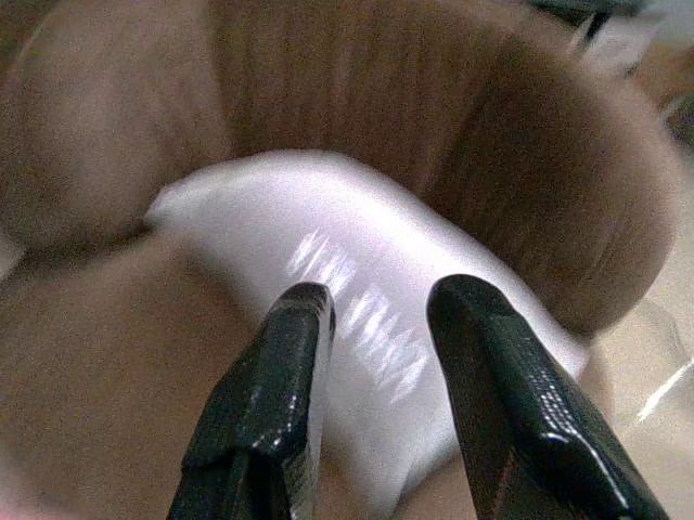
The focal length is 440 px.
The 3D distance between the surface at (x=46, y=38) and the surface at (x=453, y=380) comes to sixty-nine centimetres.
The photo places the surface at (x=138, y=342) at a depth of forty-seven centimetres.
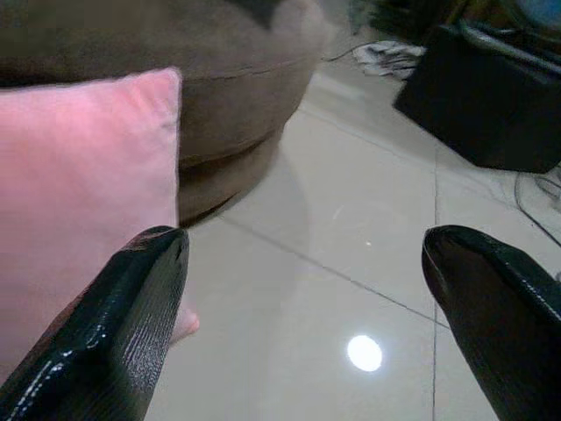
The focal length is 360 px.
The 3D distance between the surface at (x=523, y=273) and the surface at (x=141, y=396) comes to eight centimetres.
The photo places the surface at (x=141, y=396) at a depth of seven centimetres.
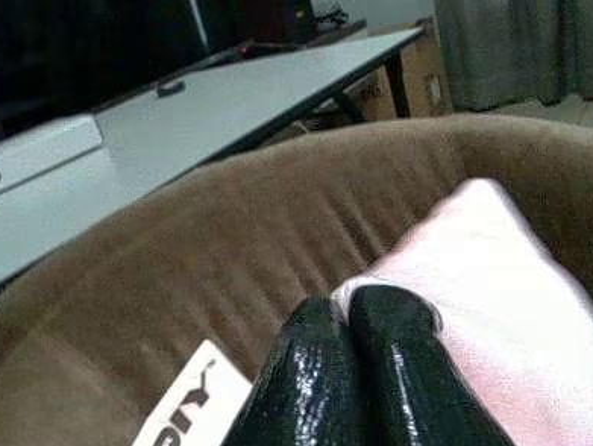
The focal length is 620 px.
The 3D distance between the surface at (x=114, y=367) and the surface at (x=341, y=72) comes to seventy-four centimetres.
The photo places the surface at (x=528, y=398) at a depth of eleven centimetres.
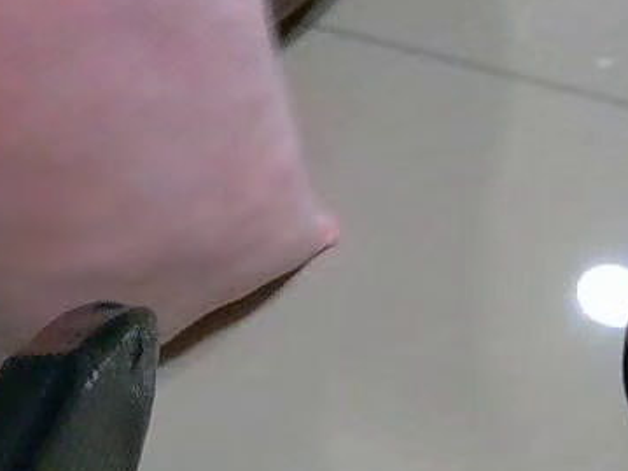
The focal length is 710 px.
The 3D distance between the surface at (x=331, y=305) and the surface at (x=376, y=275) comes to five centimetres.
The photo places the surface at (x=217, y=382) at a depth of fifty-two centimetres.
